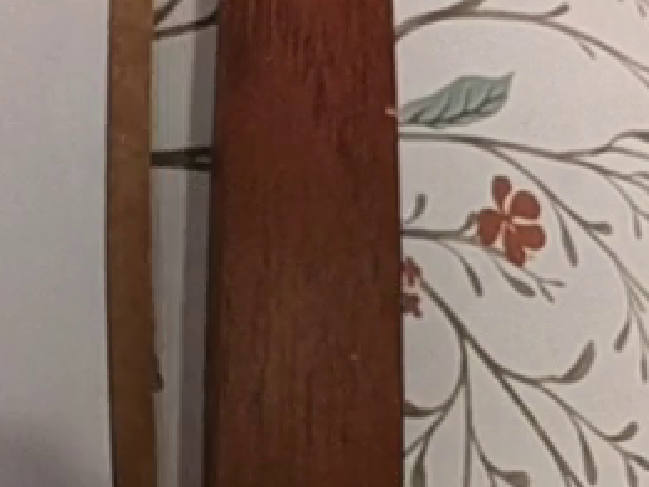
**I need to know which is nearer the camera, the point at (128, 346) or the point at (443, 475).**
The point at (128, 346).

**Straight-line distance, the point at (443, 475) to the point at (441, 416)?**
0.9 centimetres.

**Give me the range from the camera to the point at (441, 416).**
12.6 centimetres.

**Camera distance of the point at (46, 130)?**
10.2 centimetres.

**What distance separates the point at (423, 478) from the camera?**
12.1 centimetres.

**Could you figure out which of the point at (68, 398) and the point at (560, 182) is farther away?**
The point at (560, 182).

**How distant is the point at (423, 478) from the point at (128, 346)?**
4.9 centimetres.

